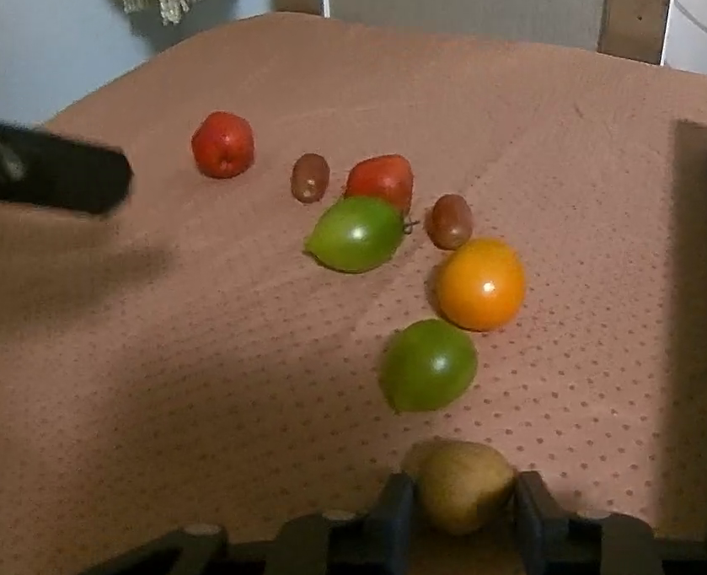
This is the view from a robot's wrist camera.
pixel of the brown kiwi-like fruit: (465, 492)
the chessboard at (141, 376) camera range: no chessboard in view
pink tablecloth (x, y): (114, 366)
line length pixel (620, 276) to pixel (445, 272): 8 centimetres
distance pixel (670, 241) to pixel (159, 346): 22 centimetres
